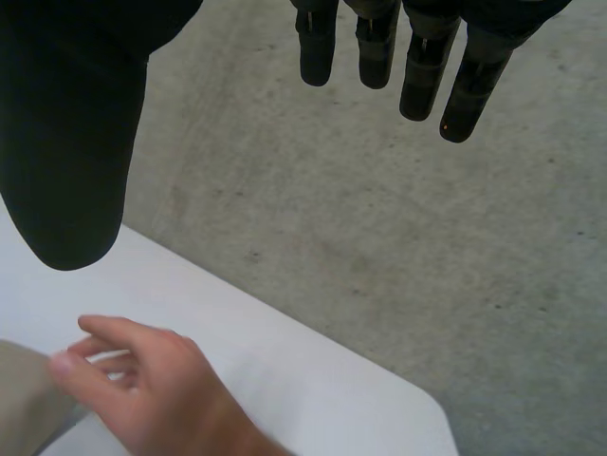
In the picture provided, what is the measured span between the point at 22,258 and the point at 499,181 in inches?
29.12

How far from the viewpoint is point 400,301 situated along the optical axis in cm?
68.9

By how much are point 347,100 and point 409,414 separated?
53.6 cm

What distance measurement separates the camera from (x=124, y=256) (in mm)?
645

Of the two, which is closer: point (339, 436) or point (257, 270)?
point (339, 436)

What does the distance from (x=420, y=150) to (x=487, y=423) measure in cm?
53.1

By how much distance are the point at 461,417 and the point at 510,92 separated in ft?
1.951

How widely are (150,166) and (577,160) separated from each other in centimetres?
74.8

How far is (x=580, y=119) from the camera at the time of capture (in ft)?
1.929

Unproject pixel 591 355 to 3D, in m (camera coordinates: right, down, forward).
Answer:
(0.513, 0.230, 0.653)

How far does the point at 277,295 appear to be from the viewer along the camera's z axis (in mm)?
725

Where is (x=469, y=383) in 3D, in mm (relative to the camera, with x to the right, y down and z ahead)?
(319, 297, 697)

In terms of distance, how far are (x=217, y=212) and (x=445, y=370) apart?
52.3cm

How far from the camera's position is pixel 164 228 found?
2.422 feet

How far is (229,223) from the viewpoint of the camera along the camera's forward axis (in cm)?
71.5

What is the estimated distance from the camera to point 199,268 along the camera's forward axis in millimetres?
730

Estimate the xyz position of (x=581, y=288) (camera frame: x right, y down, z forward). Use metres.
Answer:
(0.483, 0.109, 0.634)

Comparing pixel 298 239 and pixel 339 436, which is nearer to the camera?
pixel 339 436

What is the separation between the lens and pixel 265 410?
46.9cm

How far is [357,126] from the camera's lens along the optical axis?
0.645 metres

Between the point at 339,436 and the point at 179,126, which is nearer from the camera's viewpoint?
the point at 339,436
